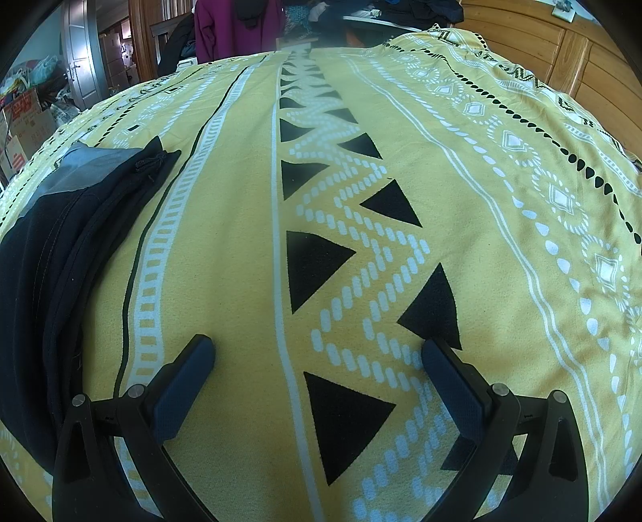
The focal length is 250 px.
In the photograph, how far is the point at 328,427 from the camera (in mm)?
76

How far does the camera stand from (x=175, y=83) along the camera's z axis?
465 millimetres

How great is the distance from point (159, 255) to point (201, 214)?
0.121ft

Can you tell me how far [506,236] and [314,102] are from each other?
0.247m

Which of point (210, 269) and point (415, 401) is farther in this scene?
point (210, 269)

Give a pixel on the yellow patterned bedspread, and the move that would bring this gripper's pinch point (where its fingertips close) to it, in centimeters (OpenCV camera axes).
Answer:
(240, 249), offset (-4.1, -4.7, -0.9)

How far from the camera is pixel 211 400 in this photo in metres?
0.079

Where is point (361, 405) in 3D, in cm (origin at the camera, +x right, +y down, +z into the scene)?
(1.5, 5.0, 8.0)

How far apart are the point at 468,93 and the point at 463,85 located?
4.6 cm

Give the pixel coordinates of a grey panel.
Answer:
[90, 167]

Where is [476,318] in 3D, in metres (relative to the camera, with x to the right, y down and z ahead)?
(0.075, 0.024, 0.100)

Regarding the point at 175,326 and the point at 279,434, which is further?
the point at 175,326

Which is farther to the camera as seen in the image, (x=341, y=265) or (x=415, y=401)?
(x=341, y=265)

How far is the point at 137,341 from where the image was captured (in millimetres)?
90

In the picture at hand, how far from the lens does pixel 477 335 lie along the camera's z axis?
9.5 cm

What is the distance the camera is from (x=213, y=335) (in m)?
0.095

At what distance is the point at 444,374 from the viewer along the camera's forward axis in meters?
0.076

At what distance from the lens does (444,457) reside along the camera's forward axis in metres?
0.065
